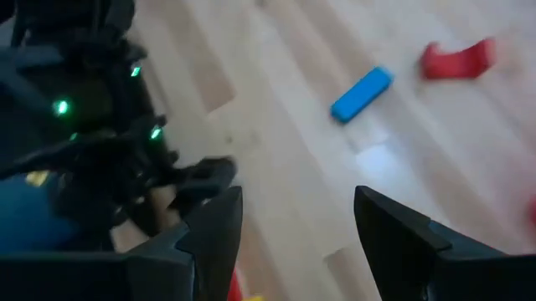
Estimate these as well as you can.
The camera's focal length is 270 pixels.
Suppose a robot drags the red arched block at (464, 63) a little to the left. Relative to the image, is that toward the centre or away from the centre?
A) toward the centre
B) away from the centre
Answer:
A
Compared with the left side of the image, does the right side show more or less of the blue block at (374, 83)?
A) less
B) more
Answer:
B
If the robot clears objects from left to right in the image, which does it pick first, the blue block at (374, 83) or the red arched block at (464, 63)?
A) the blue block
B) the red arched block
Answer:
A
